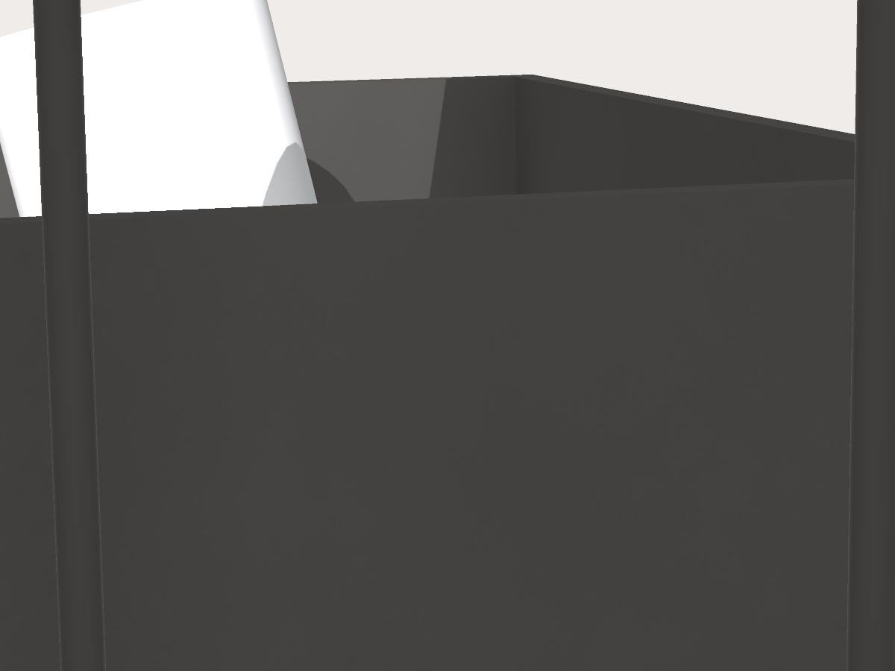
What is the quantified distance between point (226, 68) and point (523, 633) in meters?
0.25

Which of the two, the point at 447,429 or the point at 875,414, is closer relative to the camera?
the point at 875,414

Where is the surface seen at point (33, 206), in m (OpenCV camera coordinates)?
(-0.121, -0.038, 0.710)

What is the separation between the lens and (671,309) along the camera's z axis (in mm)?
511

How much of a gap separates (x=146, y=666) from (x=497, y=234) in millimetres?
114

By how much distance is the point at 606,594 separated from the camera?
0.52 meters

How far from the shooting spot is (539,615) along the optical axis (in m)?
0.51

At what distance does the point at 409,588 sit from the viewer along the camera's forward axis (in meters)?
0.51

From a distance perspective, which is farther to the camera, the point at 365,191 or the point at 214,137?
the point at 365,191

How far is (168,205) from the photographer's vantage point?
693mm

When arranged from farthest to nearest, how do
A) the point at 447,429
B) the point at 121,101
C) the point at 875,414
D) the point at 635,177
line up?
the point at 635,177, the point at 121,101, the point at 447,429, the point at 875,414

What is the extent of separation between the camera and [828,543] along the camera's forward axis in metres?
0.53

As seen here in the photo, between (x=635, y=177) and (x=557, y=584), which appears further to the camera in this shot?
(x=635, y=177)

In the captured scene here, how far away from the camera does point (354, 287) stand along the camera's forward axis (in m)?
0.49

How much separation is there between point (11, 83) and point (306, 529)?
0.833 ft

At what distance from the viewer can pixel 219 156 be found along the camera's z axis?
0.70m

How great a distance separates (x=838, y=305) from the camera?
522 millimetres

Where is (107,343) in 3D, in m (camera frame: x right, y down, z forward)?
(-0.067, 0.002, 0.479)

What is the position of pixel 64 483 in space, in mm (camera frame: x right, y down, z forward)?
(-72, 28, 455)

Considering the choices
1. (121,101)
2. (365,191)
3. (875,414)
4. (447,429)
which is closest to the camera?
(875,414)

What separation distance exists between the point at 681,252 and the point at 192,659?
13.2 cm

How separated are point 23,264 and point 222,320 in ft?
0.14
